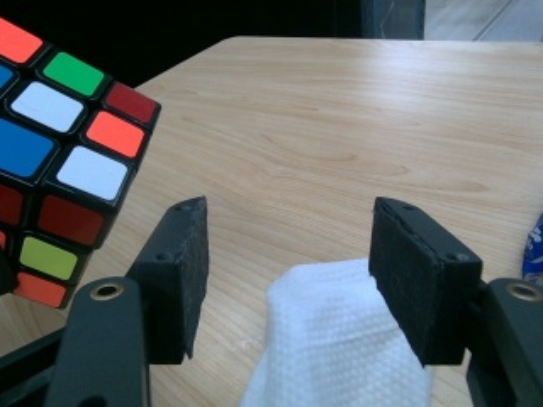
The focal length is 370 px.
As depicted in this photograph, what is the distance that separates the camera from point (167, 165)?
34.2 centimetres

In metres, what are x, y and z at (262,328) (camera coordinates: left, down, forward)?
(0.005, 0.065, 0.193)

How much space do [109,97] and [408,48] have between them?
16.23 inches

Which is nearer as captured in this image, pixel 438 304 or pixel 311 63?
pixel 438 304

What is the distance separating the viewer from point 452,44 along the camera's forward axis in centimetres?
41.7

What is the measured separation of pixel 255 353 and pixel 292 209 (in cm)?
10.7

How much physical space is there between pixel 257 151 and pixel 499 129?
190 mm

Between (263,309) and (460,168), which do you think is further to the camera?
(460,168)

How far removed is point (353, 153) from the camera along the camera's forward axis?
296 mm

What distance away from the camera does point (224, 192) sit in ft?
0.954

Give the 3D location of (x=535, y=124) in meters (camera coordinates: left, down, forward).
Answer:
(-0.195, -0.059, 0.278)

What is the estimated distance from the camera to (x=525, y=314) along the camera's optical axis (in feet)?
0.205

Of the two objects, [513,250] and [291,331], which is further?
[513,250]

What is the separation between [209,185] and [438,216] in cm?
17.2

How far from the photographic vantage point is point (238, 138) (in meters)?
0.354

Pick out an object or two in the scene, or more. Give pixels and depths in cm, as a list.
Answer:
- tissue (335, 340): 16.1 cm

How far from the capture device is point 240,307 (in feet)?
0.674

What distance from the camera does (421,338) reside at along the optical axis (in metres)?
0.079
